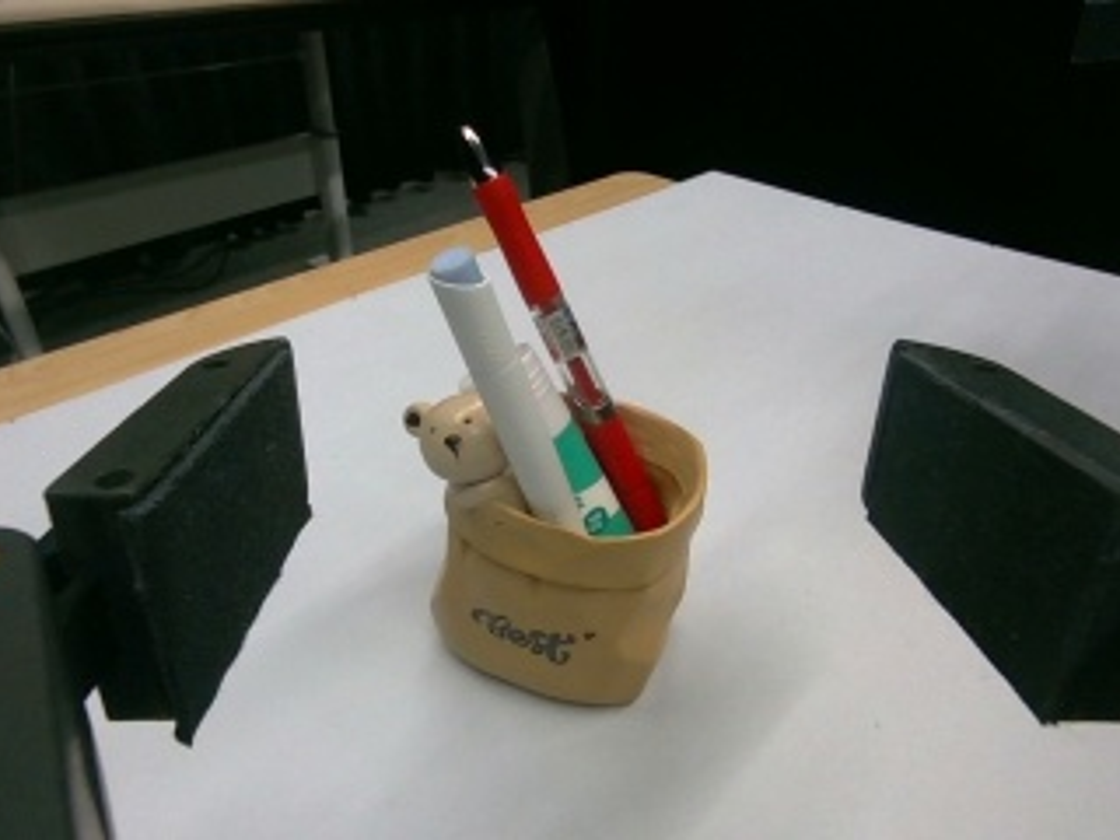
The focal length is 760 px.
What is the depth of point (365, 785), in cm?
22.3
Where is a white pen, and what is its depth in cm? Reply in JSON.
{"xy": [463, 288], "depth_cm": 16.6}
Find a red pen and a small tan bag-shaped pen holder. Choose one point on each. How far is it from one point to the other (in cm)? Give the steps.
Red pen: at (498, 201), depth ~ 22.1 cm
Small tan bag-shaped pen holder: at (554, 600), depth ~ 21.5 cm
Offset in the image plane ~ 11.6 cm
Depth offset = 22.1 - 21.5 = 0.6 cm
Distance = sqrt(offset in the image plane**2 + depth offset**2) = sqrt(11.6**2 + 0.6**2) = 11.6 cm
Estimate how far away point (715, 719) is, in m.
0.242
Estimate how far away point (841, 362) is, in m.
0.430
